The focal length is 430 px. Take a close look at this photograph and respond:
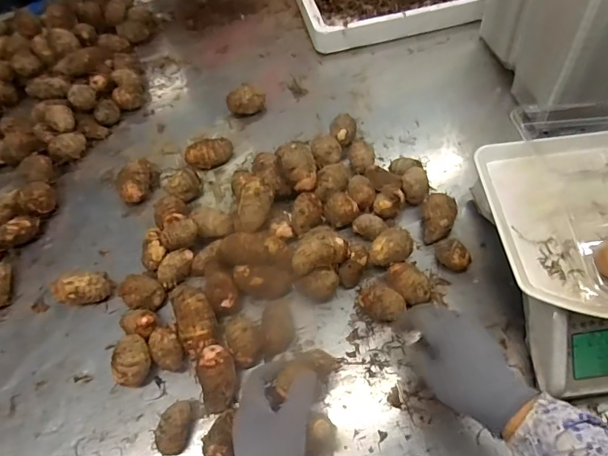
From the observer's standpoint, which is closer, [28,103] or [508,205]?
[508,205]

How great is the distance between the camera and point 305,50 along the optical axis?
2.793 feet

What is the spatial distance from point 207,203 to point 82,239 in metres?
0.195

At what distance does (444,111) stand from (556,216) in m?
0.324

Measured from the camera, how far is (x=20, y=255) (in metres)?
0.660

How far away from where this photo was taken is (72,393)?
540 millimetres

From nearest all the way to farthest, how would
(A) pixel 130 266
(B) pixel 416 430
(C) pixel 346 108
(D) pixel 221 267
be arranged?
(B) pixel 416 430, (D) pixel 221 267, (A) pixel 130 266, (C) pixel 346 108

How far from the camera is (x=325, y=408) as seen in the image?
495 millimetres

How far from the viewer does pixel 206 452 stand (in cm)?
46.4

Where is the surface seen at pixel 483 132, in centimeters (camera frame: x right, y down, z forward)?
(30.1, -15.9, 71.7)

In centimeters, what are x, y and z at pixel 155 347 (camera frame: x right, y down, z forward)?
(-18.0, 14.6, 52.1)

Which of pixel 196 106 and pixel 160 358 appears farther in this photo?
pixel 196 106

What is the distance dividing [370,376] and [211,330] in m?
0.202

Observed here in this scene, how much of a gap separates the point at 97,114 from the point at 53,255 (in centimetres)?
25.4

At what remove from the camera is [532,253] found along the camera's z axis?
46.0cm

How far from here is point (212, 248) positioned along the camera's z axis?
1.922 feet

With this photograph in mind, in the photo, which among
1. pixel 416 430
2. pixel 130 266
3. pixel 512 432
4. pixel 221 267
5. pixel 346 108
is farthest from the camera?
pixel 346 108

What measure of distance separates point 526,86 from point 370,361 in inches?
19.63

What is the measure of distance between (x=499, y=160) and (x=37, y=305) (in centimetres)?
64.1

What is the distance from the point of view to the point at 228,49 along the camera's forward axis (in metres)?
0.847

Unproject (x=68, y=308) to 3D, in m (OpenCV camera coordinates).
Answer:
(-0.325, 0.112, 0.601)

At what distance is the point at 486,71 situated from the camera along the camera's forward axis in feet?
2.577

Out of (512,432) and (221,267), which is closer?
(512,432)
